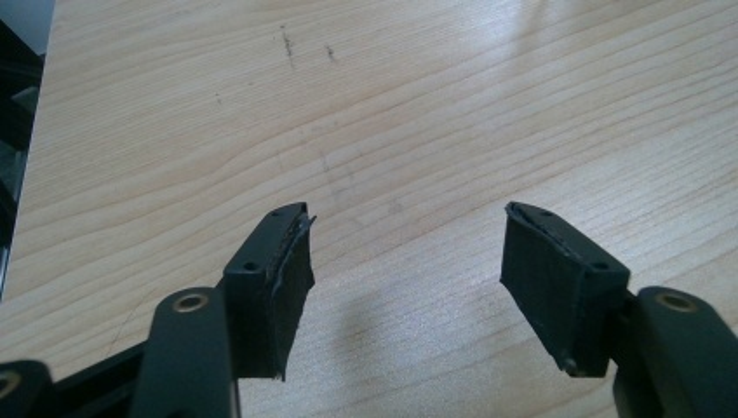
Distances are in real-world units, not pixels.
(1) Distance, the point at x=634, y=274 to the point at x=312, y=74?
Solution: 166 mm
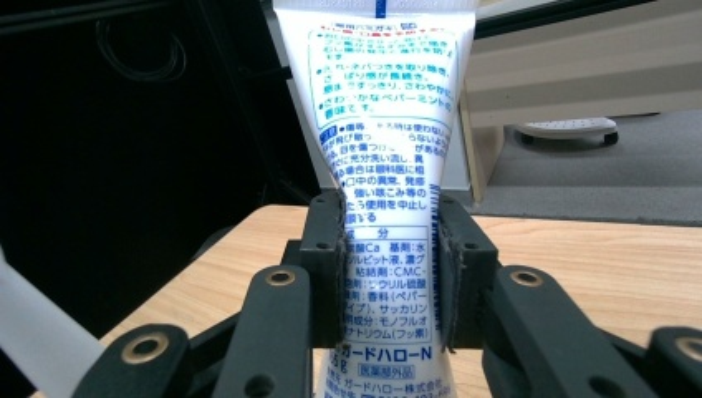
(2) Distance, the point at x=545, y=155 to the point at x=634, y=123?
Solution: 428 mm
